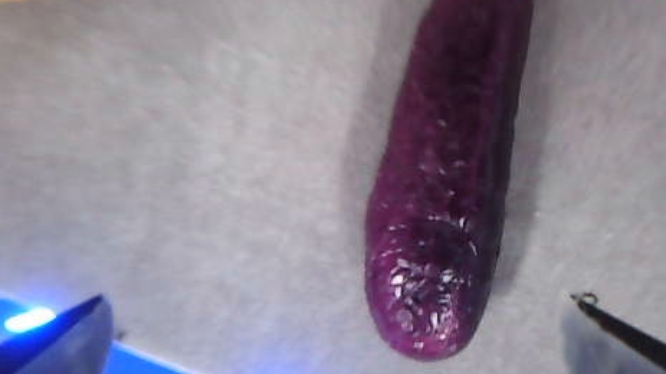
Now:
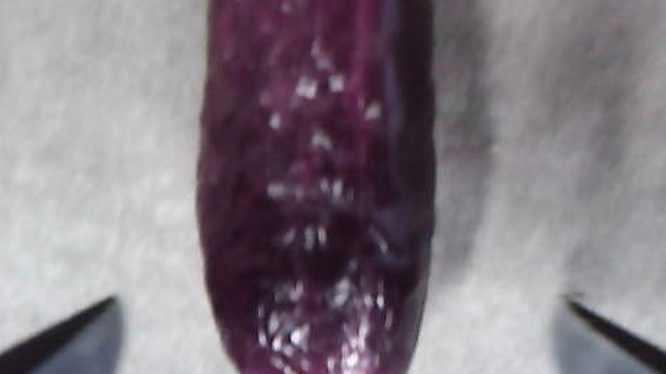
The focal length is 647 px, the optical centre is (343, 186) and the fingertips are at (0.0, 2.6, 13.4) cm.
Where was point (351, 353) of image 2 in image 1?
[447, 312]
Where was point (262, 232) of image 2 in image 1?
[408, 234]
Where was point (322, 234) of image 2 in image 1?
[442, 241]
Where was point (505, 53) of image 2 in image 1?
[550, 159]
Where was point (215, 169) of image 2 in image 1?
[383, 200]
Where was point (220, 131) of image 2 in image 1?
[391, 180]
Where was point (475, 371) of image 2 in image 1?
[508, 354]
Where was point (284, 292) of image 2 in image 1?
[416, 270]
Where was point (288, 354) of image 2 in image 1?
[412, 307]
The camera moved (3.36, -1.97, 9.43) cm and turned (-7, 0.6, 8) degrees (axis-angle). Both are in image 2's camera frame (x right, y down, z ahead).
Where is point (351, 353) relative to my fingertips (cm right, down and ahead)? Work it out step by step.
In image 1: (447, 312)
Lens distortion: small
Corrected for the turn = (447, 312) rotated by (7, -0.6, -8) degrees = (449, 217)
Shift in y = 217 - 353 = -136 px
Pixels from centre = 217 - 186 = 31 px
Depth = (focal length * move down - pixels from centre * move ahead) / shift = (647 * (-1.97) - 31 * 9.43) / (-136) = (-1274.59 - 292.33) / (-136) = -1566.92 / (-136) = 11.5 cm
Right of the camera = (x - centre x) * depth / focal length = (351 - 343) * 11.5 / 647 = 0.1 cm
Down from the camera = (y - centre y) * depth / focal length = (353 - 186) * 11.5 / 647 = 3.0 cm
From the fingertips = (right, down, depth) - fingertips = (0.1, 3.0, 11.5) - (0.0, 2.6, 13.4) = (0.1, 0.4, -1.9) cm
Between the fingers? yes
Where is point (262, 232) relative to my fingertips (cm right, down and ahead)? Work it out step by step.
In image 1: (408, 234)
Lens distortion: small
Corrected for the turn = (408, 234) rotated by (7, -0.6, -8) degrees = (402, 146)
Shift in x = 402 - 262 = 140 px
Pixels from centre = 402 - 343 = 59 px
Depth = (focal length * move right - pixels from centre * move ahead) / shift = (647 * 3.36 - 59 * 9.43) / 140 = (2173.92 - 556.37) / 140 = 1617.55 / 140 = 11.6 cm
Right of the camera = (x - centre x) * depth / focal length = (262 - 343) * 11.6 / 647 = -1.5 cm
Down from the camera = (y - centre y) * depth / focal length = (232 - 186) * 11.6 / 647 = 0.8 cm
From the fingertips = (right, down, depth) - fingertips = (-1.5, 0.8, 11.6) - (0.0, 2.6, 13.4) = (-1.5, -1.8, -1.8) cm
Between the fingers? no
